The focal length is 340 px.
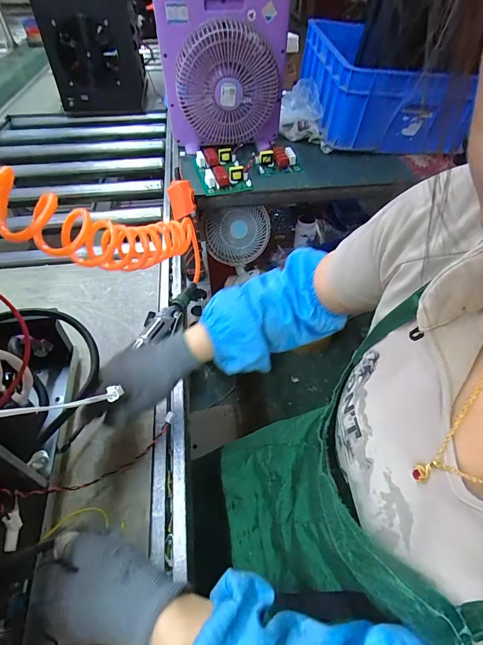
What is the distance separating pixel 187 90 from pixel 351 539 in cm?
95.5

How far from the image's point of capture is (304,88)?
3.561 feet

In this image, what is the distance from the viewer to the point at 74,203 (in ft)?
3.031

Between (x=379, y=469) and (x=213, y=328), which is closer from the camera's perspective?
(x=379, y=469)

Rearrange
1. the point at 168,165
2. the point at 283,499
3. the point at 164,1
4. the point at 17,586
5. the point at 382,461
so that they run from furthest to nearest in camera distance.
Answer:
the point at 168,165, the point at 164,1, the point at 283,499, the point at 17,586, the point at 382,461

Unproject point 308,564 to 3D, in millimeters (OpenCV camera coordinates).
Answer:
(84, 303, 421)

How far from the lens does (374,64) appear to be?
0.830m

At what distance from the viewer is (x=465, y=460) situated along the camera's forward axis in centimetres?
19.3

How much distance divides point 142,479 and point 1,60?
1.973m

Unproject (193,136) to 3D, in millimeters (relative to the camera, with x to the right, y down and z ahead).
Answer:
(-135, -521, 942)

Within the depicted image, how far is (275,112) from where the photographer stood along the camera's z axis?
3.074 feet

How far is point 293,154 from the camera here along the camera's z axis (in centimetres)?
91.2

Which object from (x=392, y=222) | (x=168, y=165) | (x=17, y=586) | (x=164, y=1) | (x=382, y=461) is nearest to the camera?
(x=382, y=461)

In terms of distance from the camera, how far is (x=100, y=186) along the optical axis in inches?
35.49

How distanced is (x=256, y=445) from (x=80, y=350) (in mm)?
327

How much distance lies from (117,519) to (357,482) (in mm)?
286

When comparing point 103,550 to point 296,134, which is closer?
point 103,550

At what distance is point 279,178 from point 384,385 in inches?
29.56

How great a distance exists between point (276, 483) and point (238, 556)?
0.121 metres

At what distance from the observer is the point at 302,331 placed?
425 millimetres

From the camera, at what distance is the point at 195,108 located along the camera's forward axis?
2.831ft

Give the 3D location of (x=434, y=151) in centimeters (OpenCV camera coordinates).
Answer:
(55.5, -49.1, 96.8)

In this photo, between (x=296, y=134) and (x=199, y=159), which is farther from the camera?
(x=296, y=134)
